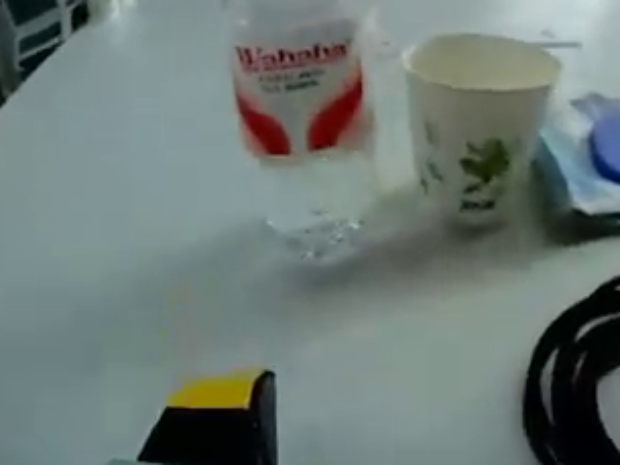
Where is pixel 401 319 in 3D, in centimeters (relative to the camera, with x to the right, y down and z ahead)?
(3.6, 3.6, 17.2)

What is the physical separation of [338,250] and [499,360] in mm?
87

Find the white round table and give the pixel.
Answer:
(82, 200)

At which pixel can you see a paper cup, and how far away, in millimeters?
(478, 124), 155 millimeters

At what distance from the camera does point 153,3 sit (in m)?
0.707

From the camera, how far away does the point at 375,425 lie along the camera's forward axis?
14.3 cm

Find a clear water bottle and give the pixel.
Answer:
[299, 47]

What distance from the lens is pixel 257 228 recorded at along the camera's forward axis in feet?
0.741

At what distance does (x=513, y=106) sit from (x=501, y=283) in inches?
3.07

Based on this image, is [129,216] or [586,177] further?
[129,216]

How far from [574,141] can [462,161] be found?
11.3 centimetres

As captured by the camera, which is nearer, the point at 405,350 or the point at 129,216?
the point at 405,350

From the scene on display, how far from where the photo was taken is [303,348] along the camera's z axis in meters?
0.171

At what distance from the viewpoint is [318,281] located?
195 millimetres

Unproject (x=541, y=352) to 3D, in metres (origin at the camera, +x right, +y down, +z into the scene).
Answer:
(0.082, 0.047, 0.138)

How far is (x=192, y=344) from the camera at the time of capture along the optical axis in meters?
0.181

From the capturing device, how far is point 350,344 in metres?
0.169

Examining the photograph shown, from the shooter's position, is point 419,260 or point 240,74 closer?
point 240,74

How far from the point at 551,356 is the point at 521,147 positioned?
90mm

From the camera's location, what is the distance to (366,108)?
5.97 inches
